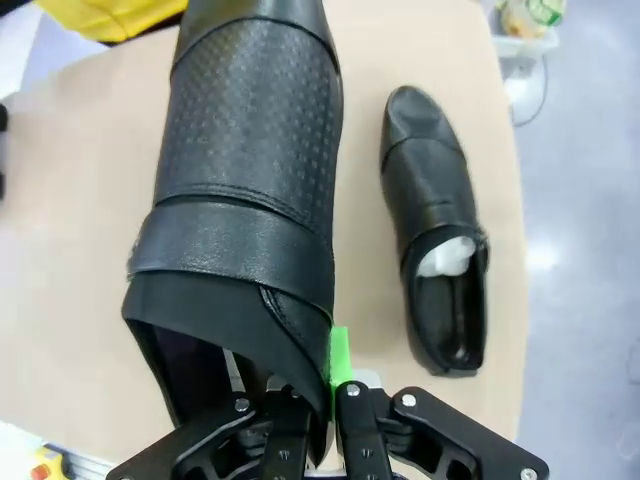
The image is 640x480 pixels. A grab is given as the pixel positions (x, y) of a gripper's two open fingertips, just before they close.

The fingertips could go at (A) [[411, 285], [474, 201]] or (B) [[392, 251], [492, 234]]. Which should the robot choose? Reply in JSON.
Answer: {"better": "B", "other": "slips"}

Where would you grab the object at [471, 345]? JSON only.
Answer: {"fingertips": [[392, 246], [496, 247]]}

